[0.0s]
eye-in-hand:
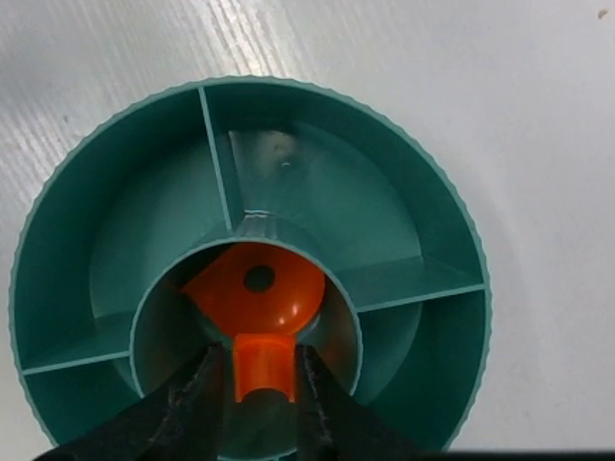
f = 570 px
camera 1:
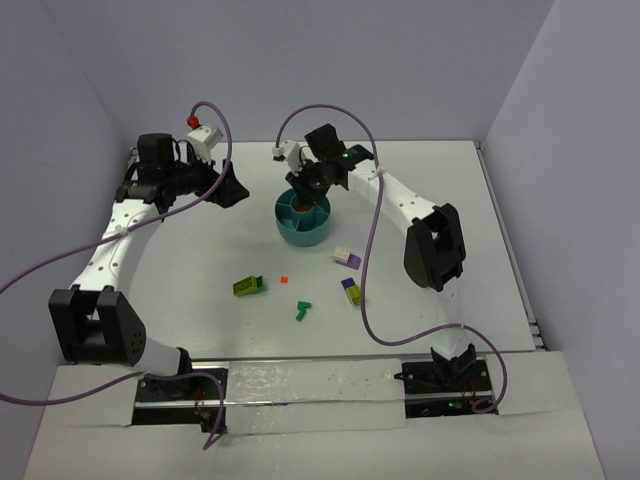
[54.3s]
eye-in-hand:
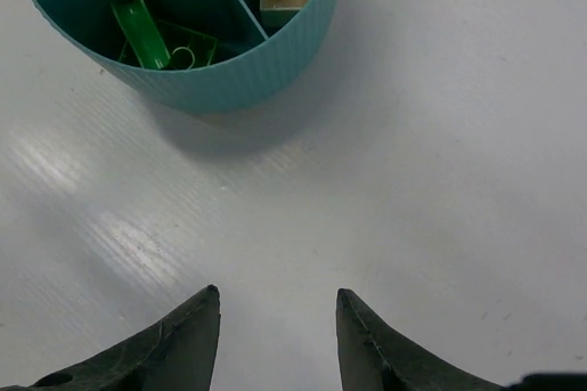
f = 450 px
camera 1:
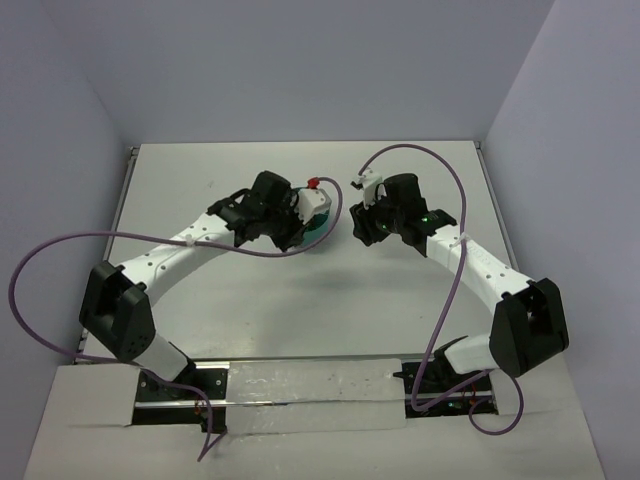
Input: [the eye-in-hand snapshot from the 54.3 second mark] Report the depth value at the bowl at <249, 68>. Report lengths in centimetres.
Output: 19.9
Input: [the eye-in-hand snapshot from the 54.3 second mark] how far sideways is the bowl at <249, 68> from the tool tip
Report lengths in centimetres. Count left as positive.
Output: 1.5
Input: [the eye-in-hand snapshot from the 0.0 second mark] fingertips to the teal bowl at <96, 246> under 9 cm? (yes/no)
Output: No.
